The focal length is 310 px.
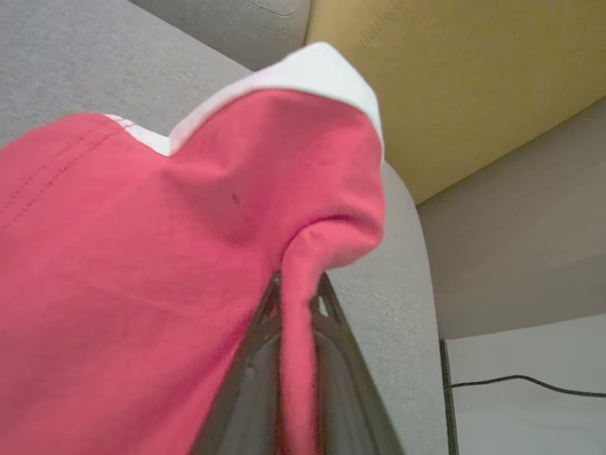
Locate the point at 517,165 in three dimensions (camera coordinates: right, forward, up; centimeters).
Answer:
(30.9, 45.9, 8.9)

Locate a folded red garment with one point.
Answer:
[110, 265]

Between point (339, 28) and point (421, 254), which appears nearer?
point (421, 254)

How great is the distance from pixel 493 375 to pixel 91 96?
77.1 centimetres

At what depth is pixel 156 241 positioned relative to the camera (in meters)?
0.132

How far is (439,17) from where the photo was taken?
0.325 m

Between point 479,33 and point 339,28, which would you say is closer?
point 479,33

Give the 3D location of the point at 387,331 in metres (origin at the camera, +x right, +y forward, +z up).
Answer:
(0.065, 0.237, -0.081)

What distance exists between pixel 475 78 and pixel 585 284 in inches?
12.37

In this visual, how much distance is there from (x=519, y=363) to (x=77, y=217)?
741 mm

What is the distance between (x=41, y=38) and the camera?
0.598 feet

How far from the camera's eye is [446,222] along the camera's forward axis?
536 mm

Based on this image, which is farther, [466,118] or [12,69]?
[466,118]

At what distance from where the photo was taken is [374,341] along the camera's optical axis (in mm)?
223

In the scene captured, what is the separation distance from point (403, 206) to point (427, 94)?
0.148 meters

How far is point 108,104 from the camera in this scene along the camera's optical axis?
0.185m

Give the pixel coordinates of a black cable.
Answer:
(589, 394)

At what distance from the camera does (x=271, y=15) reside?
0.427m

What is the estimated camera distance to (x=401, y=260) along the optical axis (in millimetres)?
295
